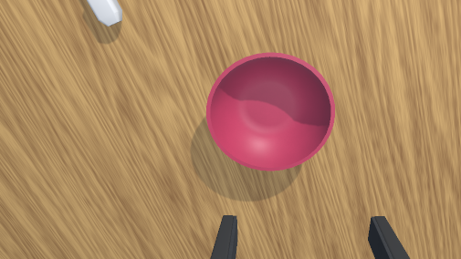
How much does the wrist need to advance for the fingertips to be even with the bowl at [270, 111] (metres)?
0.126 m.
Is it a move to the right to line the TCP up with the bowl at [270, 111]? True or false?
False.
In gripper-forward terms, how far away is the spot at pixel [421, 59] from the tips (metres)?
0.130 m.
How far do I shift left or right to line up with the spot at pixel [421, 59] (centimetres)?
10.0 cm right.
